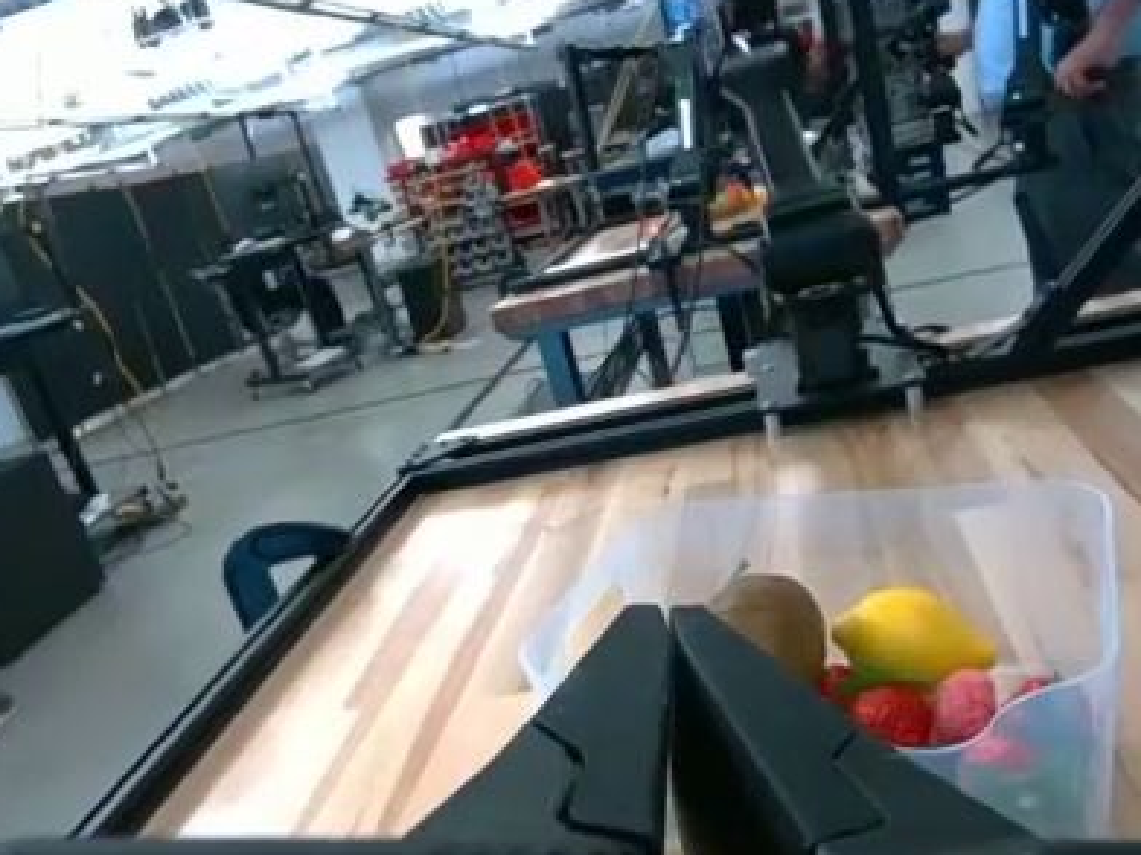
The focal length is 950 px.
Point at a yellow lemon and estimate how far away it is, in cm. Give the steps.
Pixel: (909, 641)
Endpoints: (833, 635), (985, 635)
Apparent size = 985 - 833 = 152 px
True size: about 6.0 cm
Distance from the camera = focal length * true size / apparent size = 950 * 6.0 / 152 = 37.5 cm
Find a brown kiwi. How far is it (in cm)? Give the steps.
Pixel: (766, 603)
Endpoints: (731, 579), (824, 650)
Apparent size = sqrt((824 - 731)^2 + (650 - 579)^2) = 117 px
True size: about 4.5 cm
Distance from the camera = focal length * true size / apparent size = 950 * 4.5 / 117 = 36.5 cm
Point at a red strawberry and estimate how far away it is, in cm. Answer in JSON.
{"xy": [889, 711], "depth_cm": 35.0}
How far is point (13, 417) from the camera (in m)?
3.762
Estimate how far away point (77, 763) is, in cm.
222.7
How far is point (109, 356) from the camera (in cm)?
448.9
